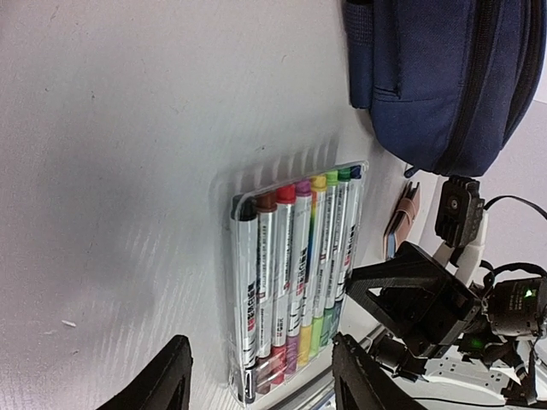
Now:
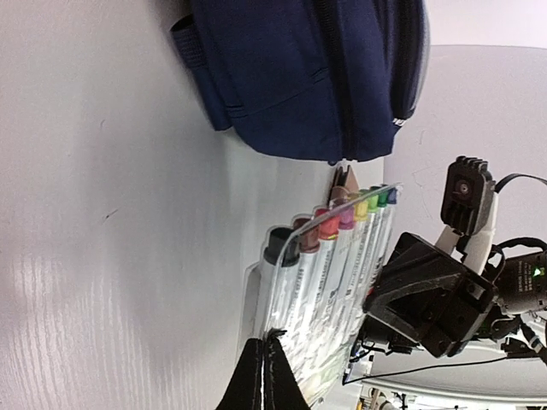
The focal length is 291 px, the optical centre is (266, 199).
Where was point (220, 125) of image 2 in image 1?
[361, 102]
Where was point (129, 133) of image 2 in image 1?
[299, 77]
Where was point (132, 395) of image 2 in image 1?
[207, 349]
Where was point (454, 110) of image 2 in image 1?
[508, 161]
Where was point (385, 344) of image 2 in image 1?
[394, 366]
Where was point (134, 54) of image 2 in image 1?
[316, 9]
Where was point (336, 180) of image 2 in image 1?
[405, 193]
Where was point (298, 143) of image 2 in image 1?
[413, 142]
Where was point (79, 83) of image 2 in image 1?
[276, 10]
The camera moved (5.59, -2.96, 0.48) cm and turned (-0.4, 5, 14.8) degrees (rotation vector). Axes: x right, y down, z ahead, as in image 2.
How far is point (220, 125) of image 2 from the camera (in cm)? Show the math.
Match in image 1: (361, 102)
Lens distortion: too large to triangulate
Depth ≈ 17.6 cm
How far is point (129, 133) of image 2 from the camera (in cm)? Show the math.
Match in image 1: (299, 77)
Lens distortion: too large to triangulate
Depth ≈ 13.0 cm
